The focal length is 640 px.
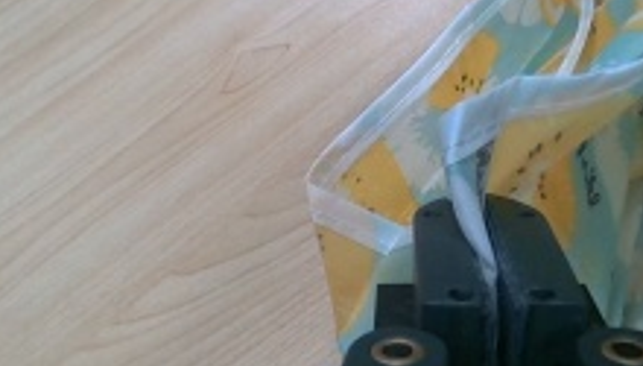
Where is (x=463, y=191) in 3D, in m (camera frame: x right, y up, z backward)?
(0.024, -0.002, -0.107)

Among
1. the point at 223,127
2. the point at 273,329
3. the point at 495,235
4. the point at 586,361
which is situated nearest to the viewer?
the point at 586,361

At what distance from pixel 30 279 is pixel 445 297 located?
0.617 ft

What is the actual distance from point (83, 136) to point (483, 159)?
18.7 centimetres

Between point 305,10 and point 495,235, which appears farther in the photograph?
point 305,10

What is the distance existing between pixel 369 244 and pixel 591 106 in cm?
5.0

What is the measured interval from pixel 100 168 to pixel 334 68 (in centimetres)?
9.3

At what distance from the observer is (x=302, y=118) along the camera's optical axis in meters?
0.233

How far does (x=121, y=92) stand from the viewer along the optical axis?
0.863 feet

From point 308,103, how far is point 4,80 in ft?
0.441

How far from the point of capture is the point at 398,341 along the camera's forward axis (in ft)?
0.243

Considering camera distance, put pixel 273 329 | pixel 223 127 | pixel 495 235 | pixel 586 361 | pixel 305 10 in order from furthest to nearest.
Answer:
pixel 305 10 > pixel 223 127 > pixel 273 329 > pixel 495 235 > pixel 586 361

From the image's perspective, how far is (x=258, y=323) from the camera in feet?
0.646

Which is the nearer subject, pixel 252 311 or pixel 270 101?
pixel 252 311

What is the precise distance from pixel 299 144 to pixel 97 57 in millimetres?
103

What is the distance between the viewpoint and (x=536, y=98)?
0.351 feet

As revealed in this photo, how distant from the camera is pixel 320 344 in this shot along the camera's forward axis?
0.188m

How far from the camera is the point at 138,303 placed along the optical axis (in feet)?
0.696

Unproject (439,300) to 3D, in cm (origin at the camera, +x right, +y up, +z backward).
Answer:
(1.5, -1.5, -7.8)

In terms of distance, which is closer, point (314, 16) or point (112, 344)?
point (112, 344)

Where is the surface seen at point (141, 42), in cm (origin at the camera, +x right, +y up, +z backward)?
(-7.2, 5.7, -27.5)

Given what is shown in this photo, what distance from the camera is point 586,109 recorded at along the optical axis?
0.360 ft

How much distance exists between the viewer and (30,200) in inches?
9.69
